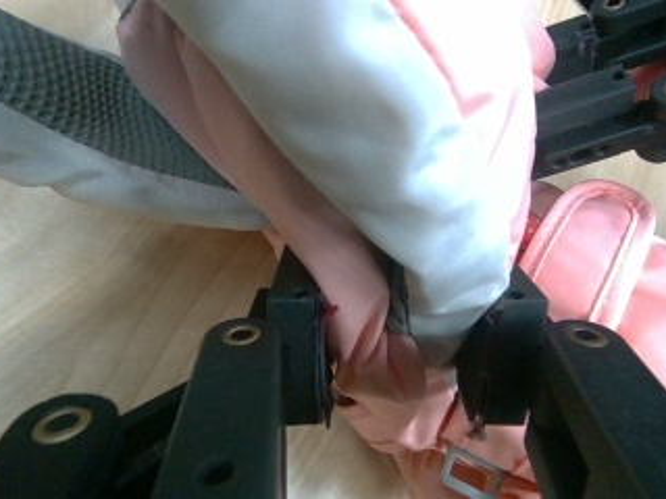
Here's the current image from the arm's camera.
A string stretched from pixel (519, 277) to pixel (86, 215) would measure 5 in.
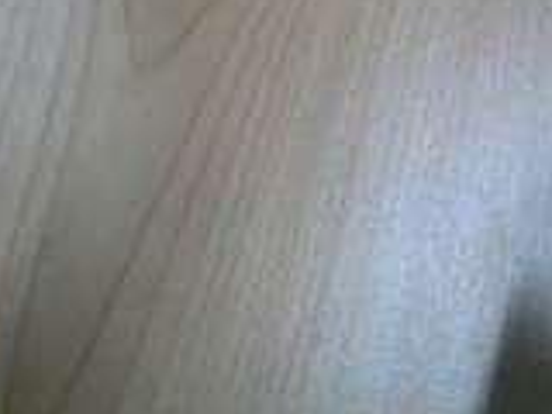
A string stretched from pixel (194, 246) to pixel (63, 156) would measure 1 in.
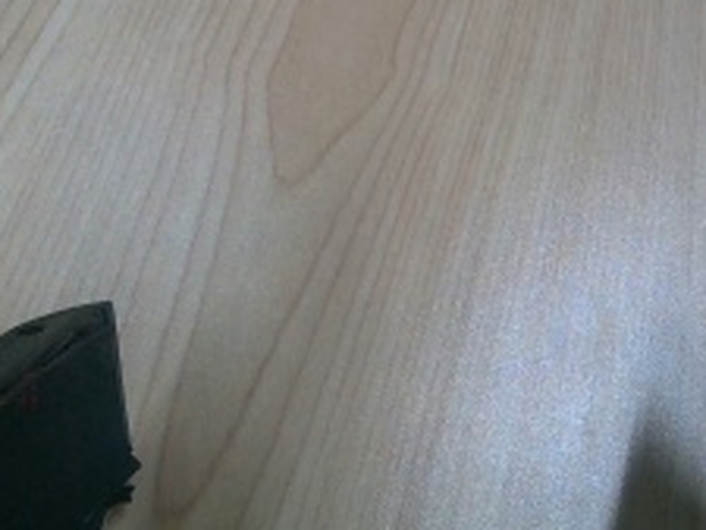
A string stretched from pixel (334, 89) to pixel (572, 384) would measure 3 in.
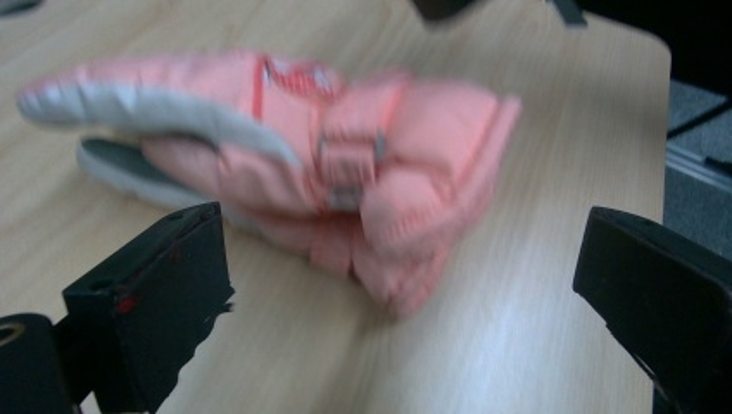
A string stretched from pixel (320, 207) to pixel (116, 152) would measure 5 in.
